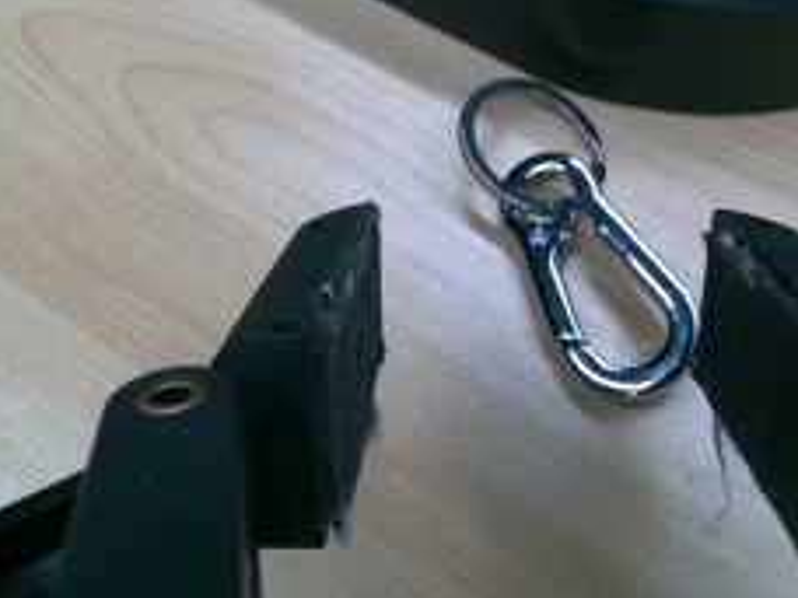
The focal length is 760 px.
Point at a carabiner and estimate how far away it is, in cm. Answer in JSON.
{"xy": [628, 386], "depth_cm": 12.3}
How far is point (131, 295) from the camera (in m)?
0.14
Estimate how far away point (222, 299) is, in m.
0.14
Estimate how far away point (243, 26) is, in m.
0.17
